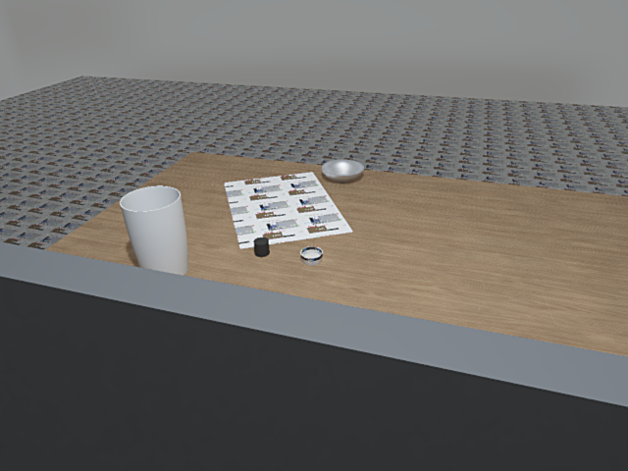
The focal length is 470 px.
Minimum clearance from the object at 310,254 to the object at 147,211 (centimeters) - 18.5 cm
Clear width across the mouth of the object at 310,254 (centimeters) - 3.5 cm
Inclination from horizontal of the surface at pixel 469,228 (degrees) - 0 deg
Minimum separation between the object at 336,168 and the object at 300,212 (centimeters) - 2.1 cm
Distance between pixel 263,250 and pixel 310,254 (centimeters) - 8.1 cm
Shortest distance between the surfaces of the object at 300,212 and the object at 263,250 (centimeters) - 1.3 cm
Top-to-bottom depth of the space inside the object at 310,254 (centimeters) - 1.1 cm
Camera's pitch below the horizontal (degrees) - 30 deg
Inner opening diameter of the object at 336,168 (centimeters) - 8.9 cm
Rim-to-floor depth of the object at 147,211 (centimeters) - 12.4 cm
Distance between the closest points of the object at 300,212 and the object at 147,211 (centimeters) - 9.5 cm
